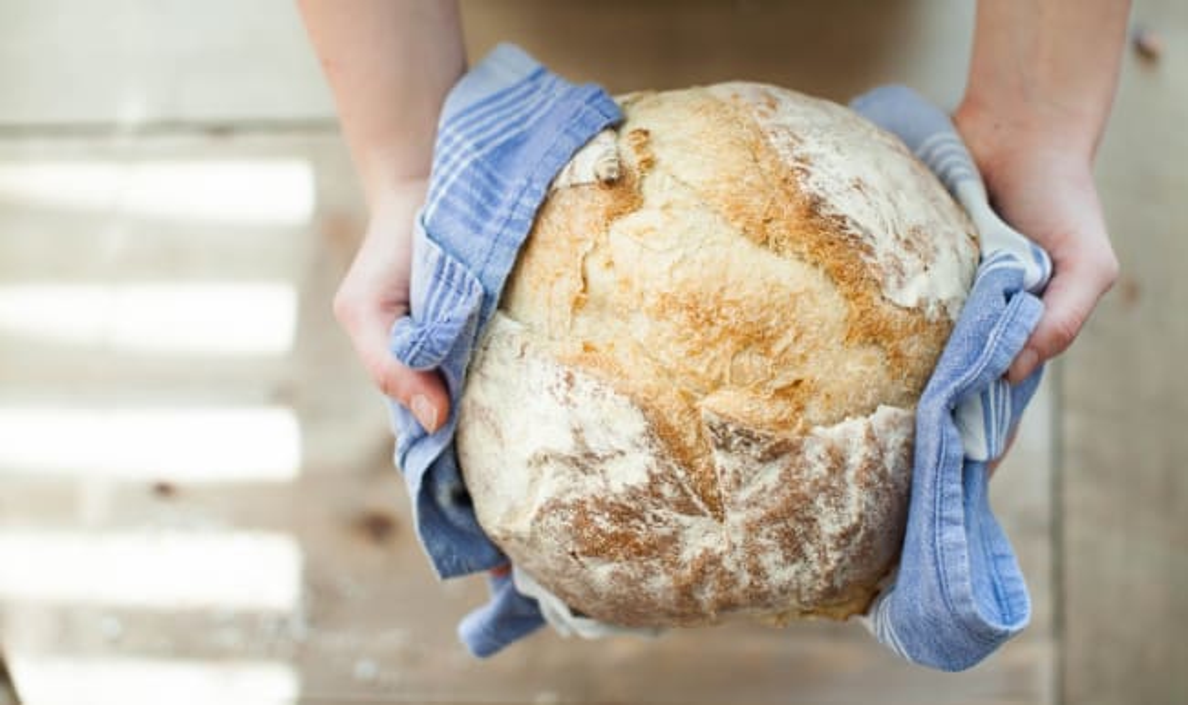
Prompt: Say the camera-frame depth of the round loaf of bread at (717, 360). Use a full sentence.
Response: The z-distance from the camera to the round loaf of bread at (717, 360) is 0.770 meters.

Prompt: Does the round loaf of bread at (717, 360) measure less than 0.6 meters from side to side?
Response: yep

